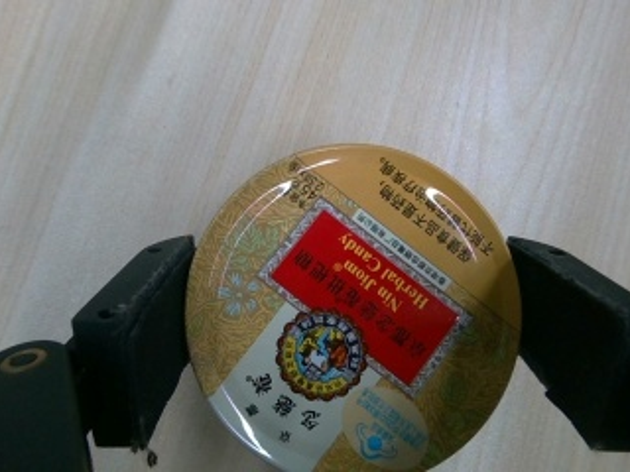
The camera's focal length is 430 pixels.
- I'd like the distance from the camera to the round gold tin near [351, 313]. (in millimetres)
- Around 83 millimetres.
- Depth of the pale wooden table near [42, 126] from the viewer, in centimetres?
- Roughly 11.8 centimetres.
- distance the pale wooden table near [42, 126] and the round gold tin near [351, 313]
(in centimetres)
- About 10.1 centimetres.
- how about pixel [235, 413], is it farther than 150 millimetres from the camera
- no
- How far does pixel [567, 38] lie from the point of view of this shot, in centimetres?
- Depth: 13.8 centimetres.
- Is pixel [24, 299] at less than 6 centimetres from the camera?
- no
